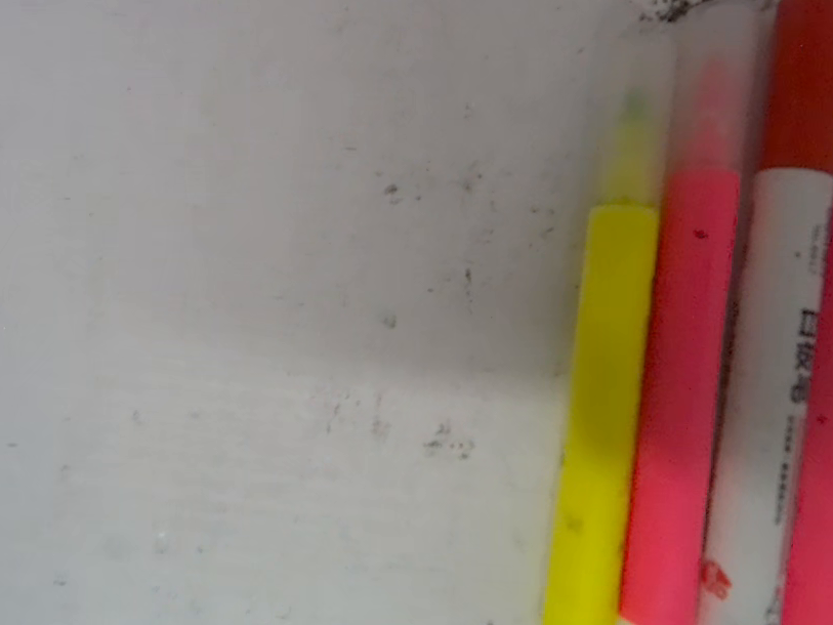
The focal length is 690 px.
Along its longest axis, the translucent whitish pen cap at (719, 37) measures 0.035 m.
The translucent whitish pen cap at (719, 37) is at a depth of 0.150 m.
